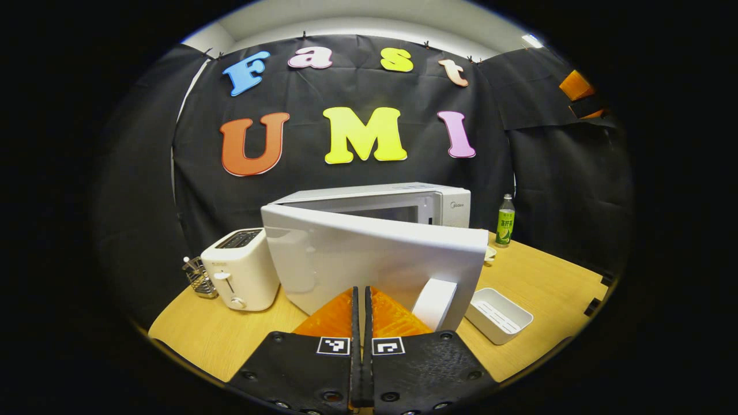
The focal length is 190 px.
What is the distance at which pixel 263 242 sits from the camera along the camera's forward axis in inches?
13.84

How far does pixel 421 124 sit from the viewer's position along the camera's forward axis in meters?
0.725

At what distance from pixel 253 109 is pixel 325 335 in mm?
844

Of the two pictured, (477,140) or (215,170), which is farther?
(477,140)

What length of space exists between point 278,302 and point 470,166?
3.221 ft

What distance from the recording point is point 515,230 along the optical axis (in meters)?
0.737

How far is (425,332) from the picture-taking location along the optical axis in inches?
2.93

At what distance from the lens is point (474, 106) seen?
0.742 meters

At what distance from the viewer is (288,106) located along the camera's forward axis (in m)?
0.591

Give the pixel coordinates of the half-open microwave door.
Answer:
(375, 253)

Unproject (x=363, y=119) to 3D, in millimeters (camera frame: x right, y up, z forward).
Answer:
(-14, 436, 687)

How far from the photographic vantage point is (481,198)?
80.1 cm

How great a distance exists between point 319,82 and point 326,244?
0.824m

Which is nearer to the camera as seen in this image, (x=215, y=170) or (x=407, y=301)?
(x=407, y=301)

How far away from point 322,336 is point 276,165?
2.234ft

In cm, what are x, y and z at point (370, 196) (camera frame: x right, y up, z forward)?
(0.6, 2.8, 31.9)

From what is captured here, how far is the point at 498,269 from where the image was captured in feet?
1.250

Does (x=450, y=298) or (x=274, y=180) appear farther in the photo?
(x=274, y=180)
